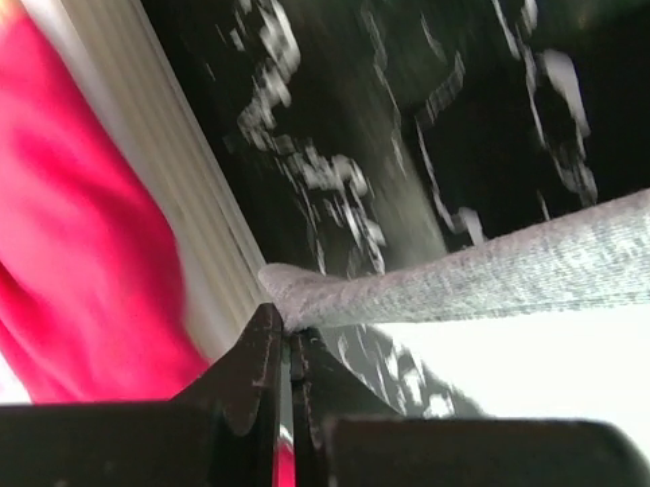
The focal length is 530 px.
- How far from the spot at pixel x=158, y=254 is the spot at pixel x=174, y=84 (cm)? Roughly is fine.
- 13 centimetres.
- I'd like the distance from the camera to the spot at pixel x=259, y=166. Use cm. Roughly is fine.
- 27 centimetres.
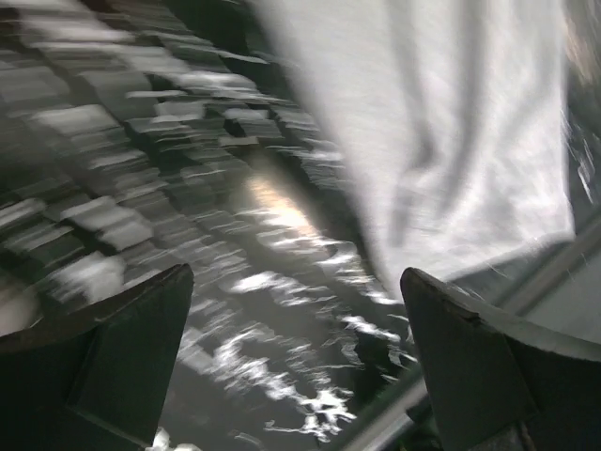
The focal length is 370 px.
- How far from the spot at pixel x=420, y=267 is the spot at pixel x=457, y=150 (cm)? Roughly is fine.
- 10 centimetres.
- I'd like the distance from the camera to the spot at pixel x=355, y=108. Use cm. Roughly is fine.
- 27 centimetres.
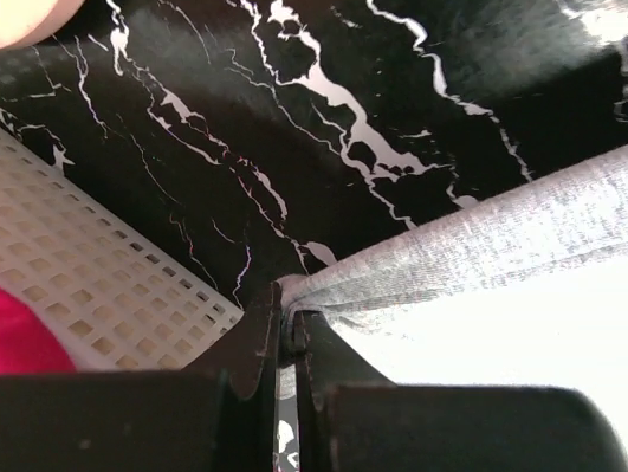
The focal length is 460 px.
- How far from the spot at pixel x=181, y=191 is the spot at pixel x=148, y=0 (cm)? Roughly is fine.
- 9 centimetres.
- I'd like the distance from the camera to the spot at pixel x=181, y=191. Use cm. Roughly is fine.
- 23 centimetres.
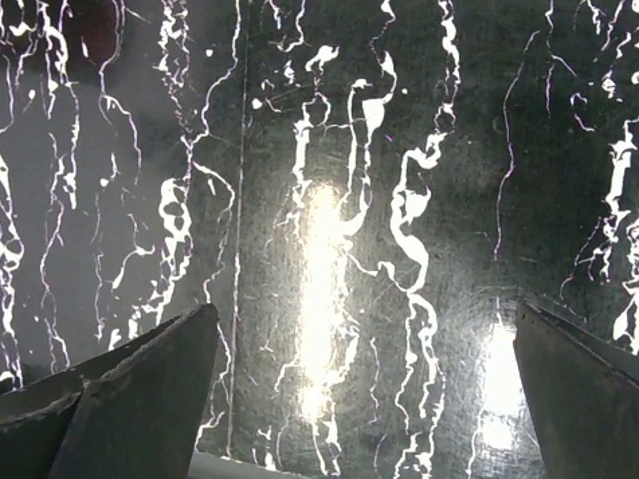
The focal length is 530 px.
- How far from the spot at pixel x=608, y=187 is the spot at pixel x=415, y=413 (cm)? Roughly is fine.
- 18 centimetres.
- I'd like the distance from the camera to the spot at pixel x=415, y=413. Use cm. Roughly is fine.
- 33 centimetres.
